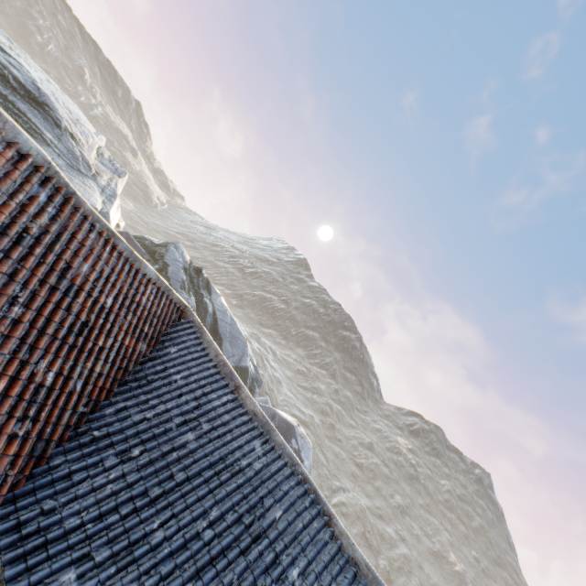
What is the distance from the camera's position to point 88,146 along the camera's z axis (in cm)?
1861

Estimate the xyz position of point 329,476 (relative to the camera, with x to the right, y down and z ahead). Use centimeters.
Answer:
(530, 2690, 4294)

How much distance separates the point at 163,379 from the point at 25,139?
4.52 metres

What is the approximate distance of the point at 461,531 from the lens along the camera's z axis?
228 ft

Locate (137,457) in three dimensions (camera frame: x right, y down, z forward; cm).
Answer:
(-255, 270, 482)

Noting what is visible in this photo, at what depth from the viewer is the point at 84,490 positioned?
4.19 m

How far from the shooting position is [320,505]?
16.9 feet

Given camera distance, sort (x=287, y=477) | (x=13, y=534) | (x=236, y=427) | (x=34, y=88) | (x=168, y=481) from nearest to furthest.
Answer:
(x=13, y=534) → (x=168, y=481) → (x=287, y=477) → (x=236, y=427) → (x=34, y=88)

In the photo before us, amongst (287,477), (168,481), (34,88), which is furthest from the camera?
(34,88)

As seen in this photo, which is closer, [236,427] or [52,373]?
[52,373]

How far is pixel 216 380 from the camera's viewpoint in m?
6.50

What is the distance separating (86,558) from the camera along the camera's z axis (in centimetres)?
371

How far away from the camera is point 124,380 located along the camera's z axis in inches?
227

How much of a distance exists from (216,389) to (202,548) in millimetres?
2674

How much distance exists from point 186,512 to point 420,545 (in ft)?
216

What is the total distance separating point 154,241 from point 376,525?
166ft

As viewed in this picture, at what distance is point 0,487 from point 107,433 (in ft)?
4.33

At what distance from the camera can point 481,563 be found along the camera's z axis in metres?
64.0

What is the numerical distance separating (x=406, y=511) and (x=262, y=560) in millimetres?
68646

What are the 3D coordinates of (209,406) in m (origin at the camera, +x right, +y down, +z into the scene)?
(-1.71, 2.30, 5.96)

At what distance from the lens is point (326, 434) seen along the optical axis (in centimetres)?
5672

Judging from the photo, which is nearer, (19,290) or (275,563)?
(19,290)

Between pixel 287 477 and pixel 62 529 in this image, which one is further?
pixel 287 477
